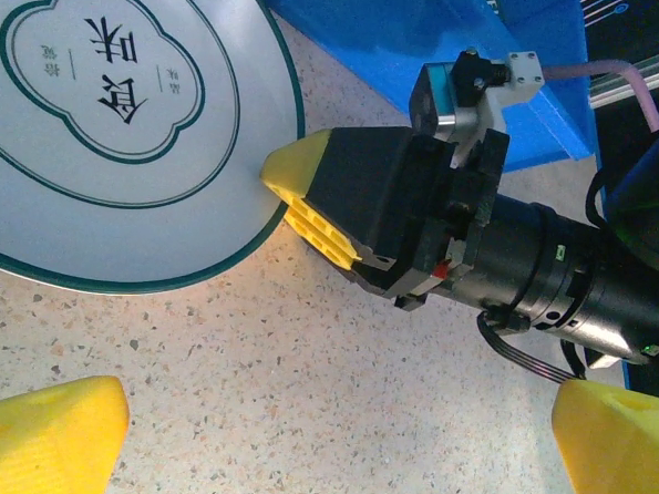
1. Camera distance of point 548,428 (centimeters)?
43.0 centimeters
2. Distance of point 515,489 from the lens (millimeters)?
364 millimeters
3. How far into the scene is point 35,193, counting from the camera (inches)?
6.1 inches
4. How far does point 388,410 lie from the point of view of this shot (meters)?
0.269 meters
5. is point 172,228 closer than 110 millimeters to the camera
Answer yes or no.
no
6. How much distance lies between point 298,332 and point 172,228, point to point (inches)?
3.4 inches
